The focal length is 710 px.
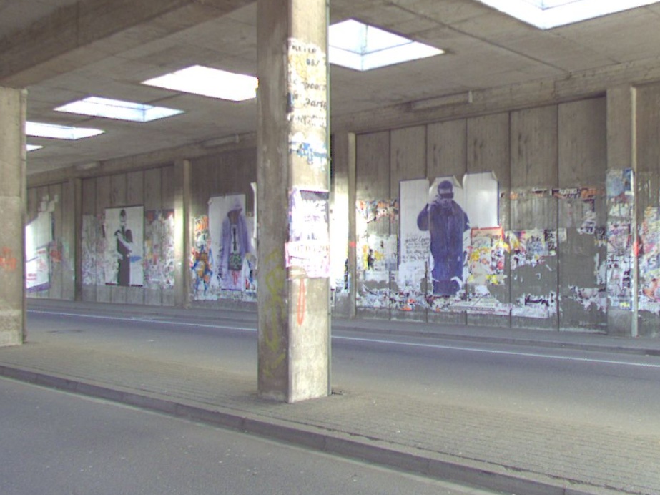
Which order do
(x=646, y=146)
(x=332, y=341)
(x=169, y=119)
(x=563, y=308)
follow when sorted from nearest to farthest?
(x=332, y=341) < (x=646, y=146) < (x=563, y=308) < (x=169, y=119)

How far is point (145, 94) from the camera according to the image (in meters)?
15.2

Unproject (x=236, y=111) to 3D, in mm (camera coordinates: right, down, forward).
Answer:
(-2166, -3081, 16990)

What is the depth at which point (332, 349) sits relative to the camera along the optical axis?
706 cm

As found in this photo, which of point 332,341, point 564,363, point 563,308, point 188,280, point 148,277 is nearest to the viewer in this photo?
point 332,341

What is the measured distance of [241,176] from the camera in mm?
20787

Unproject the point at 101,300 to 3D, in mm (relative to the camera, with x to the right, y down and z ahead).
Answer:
(-8187, 1867, 26562)

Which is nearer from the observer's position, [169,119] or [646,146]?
[646,146]

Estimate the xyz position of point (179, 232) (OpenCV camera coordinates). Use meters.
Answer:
(-4.59, -0.43, 22.52)

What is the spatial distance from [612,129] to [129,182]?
17.4 metres

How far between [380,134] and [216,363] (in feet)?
27.5

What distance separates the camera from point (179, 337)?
14978mm

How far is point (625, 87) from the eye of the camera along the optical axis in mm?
12491

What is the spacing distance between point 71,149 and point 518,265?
14656 mm

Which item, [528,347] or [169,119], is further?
[169,119]

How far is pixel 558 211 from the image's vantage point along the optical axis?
1376 centimetres

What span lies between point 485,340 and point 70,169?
1972 cm

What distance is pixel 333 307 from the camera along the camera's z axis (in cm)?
724

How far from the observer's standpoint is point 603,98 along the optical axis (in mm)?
13073

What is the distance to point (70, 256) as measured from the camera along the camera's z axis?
27.7 metres

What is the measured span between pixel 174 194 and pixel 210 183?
156 centimetres

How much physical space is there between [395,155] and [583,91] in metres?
4.91

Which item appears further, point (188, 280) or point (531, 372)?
point (188, 280)
